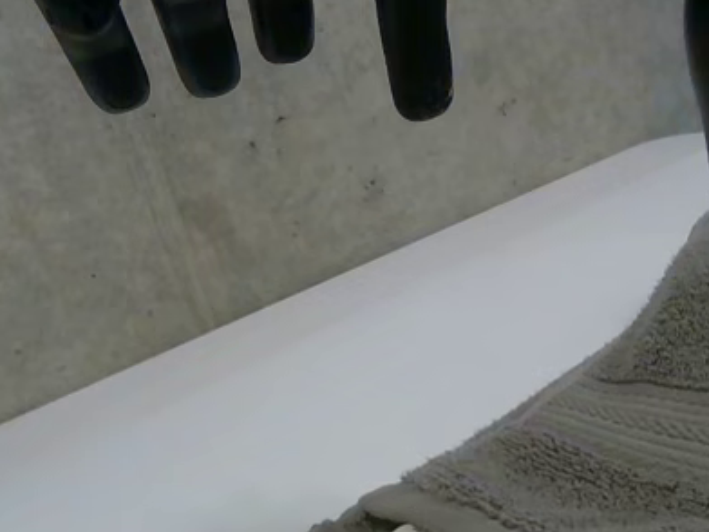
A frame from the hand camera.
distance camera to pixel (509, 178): 85 centimetres
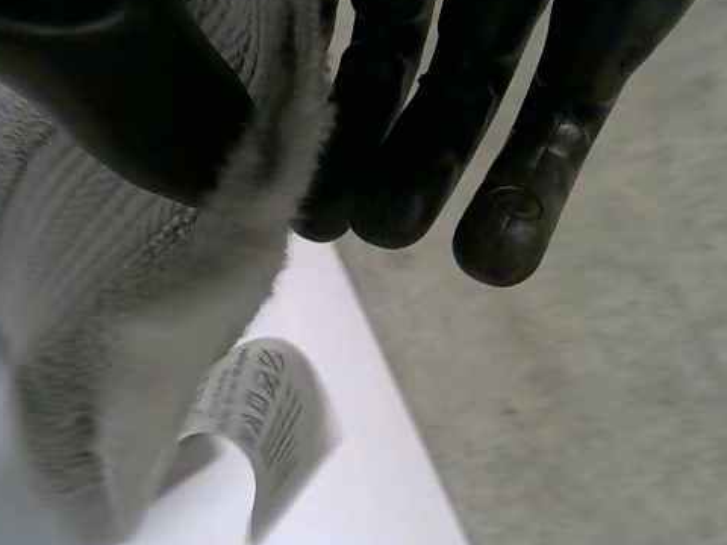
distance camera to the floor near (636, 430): 60 centimetres
